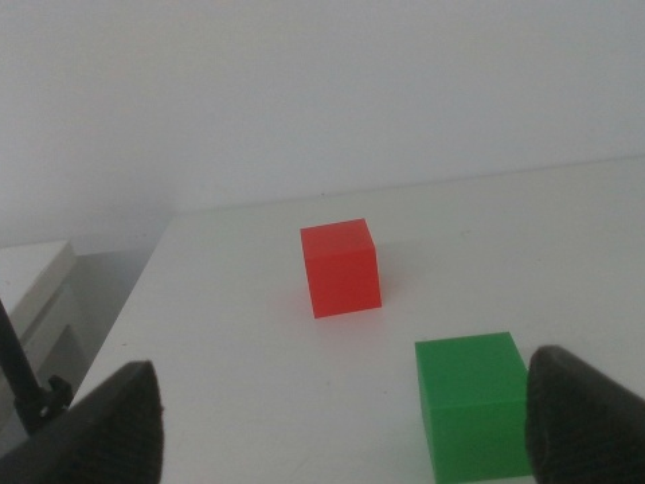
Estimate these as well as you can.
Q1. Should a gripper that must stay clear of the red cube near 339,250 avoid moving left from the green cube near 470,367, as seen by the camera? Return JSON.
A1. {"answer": "yes"}

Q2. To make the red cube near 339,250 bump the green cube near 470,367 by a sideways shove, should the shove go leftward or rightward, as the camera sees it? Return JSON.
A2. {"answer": "rightward"}

